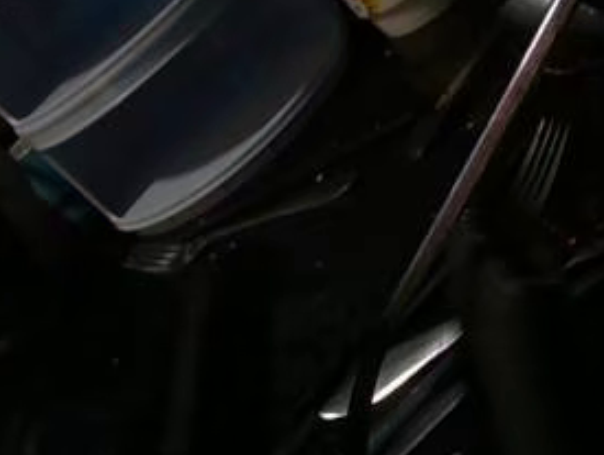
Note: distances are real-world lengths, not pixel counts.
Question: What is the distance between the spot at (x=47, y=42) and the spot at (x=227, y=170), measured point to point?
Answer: 13.7 cm.

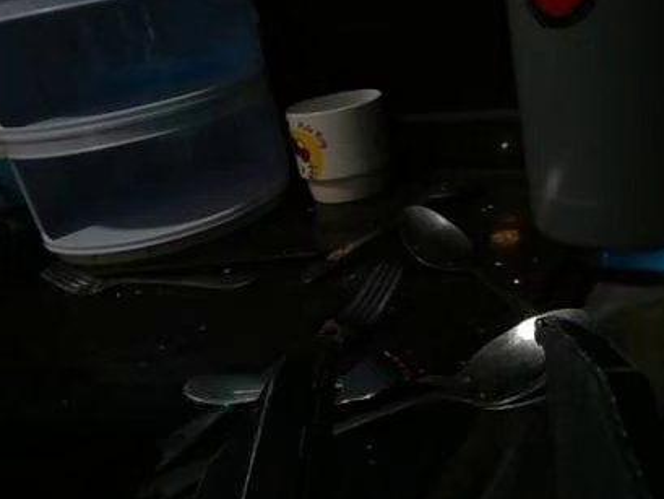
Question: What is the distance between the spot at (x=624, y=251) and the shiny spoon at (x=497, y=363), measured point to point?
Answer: 15.5 cm.

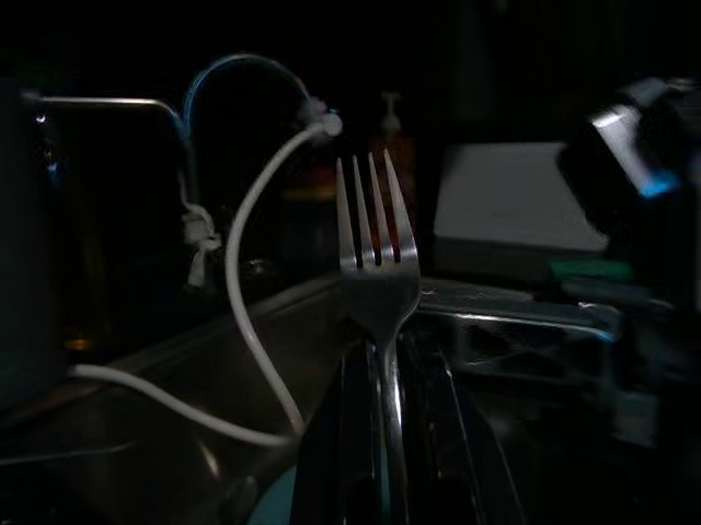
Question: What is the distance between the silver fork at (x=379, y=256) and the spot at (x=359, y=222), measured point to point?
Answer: 1.4 cm.

